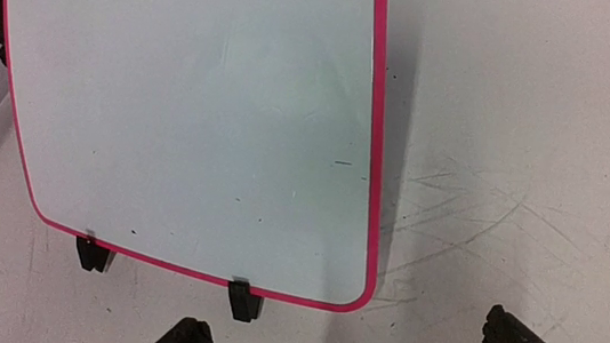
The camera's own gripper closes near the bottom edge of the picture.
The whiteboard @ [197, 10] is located 0.189 meters from the end effector's fingertips.
